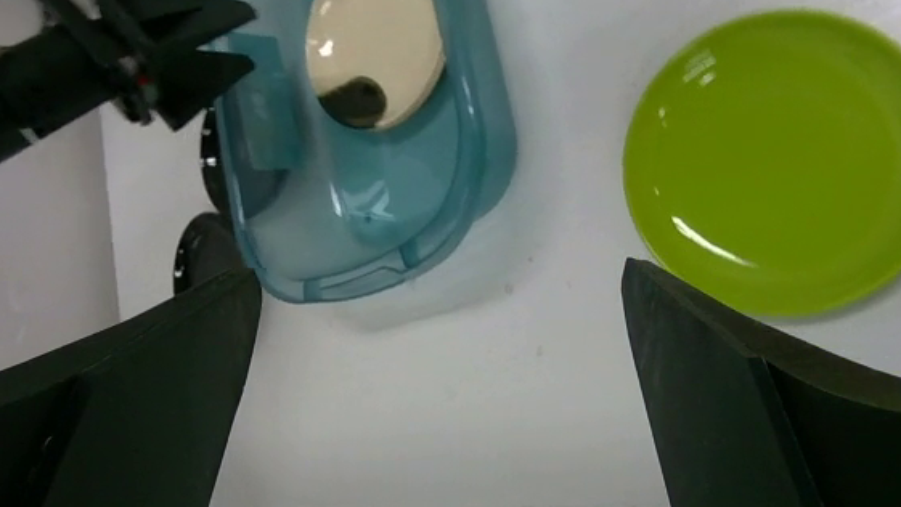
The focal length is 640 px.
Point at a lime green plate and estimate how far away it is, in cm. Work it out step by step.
Pixel: (789, 151)
Opposite edges: (679, 52), (898, 271)
Span in pixels = sqrt((898 - 679)^2 + (271 - 52)^2) = 310 px
Physical span: about 14.9 cm
Distance from the camera = focal length * physical span / span in pixels = 640 * 14.9 / 310 = 30.8 cm
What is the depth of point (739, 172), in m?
0.33
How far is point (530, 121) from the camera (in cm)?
42.1
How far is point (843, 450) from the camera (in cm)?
6.3
